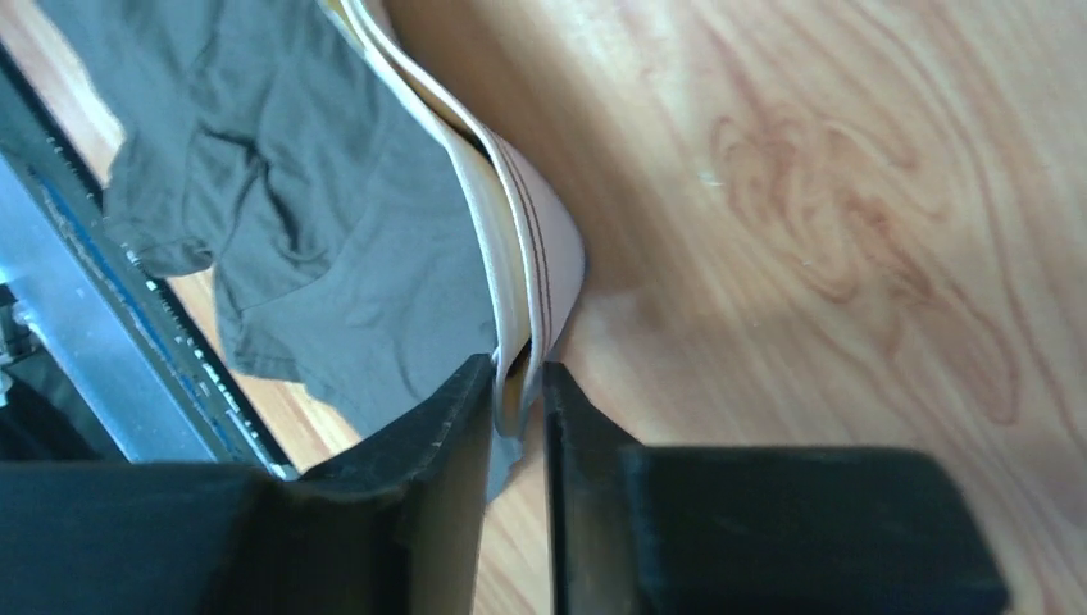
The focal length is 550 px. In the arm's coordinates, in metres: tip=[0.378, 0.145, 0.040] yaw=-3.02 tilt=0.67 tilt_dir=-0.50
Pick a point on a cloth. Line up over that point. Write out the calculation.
Cloth: at (285, 182)
Where the gripper would land: (516, 370)
Error right in the image: about -0.130 m
Error up in the image: about 0.027 m
Image right, in the arm's axes = (cos(yaw), sin(yaw)) = (cos(-3.02), sin(-3.02)) = (-0.993, -0.121)
Image up, in the arm's axes = (-sin(yaw), cos(yaw)) = (0.121, -0.993)
Move = error right * image right + error up * image up = -0.130 * (-0.993, -0.121) + 0.027 * (0.121, -0.993) = (0.132, -0.011) m
New position = tip + move = (0.378, 0.145) + (0.132, -0.011) = (0.510, 0.134) m
Length of the move = sqrt(0.132^2 + (-0.011)^2) = 0.132 m
Lined up before the move (within 0.02 m)? 0.132 >= 0.02, so no
